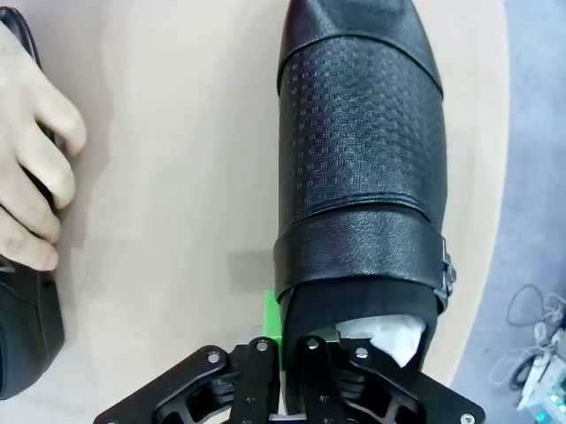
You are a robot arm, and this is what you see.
The spot at pixel (100, 88) or the spot at pixel (149, 330): which one is farther away from the camera?
The spot at pixel (149, 330)

Can you tell how far the spot at pixel (450, 150) is from the camera in centimeters?
Approximately 18 cm

Using depth, how far is the spot at pixel (71, 265) from the spot at pixel (100, 88) in centimeters?
Approximately 12 cm

So how far away from us is the spot at pixel (173, 298) in this picture in centimeters?
Approximately 20 cm

At what distance from the camera does the spot at pixel (538, 296) appear in centimeters?
Approximately 124 cm

